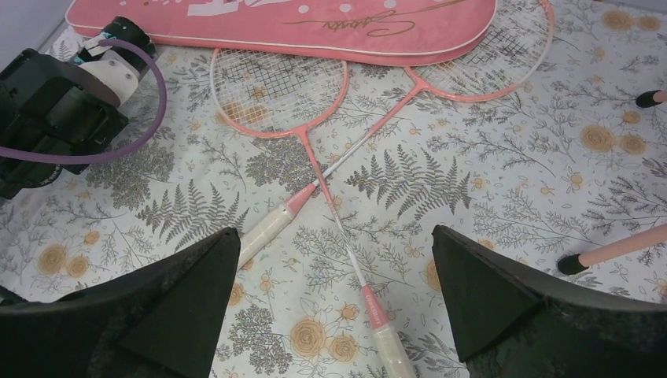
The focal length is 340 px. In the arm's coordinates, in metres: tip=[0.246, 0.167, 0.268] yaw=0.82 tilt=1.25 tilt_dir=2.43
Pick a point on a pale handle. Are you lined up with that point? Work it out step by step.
Pale handle: pixel (395, 358)
Where the gripper would land if lowered vertically: (362, 290)
Offset right in the image ≈ 0.032 m
Offset up in the image ≈ -0.068 m
Image right, in the arm's axes = (cos(yaw), sin(yaw)) = (cos(0.82), sin(0.82)) = (0.682, 0.731)
Image up, in the arm's axes = (-sin(yaw), cos(yaw)) = (-0.731, 0.682)
Move = offset right × image right + offset up × image up = 0.032 × (0.682, 0.731) + (-0.068) × (-0.731, 0.682) = (0.072, -0.023) m
Target = tip + move = (0.246, 0.167) + (0.072, -0.023) = (0.318, 0.144) m
Distance to move = √(0.072² + (-0.023)²) = 0.076 m
Lined up (within 0.02 m)? 0.076 ≥ 0.02, so no
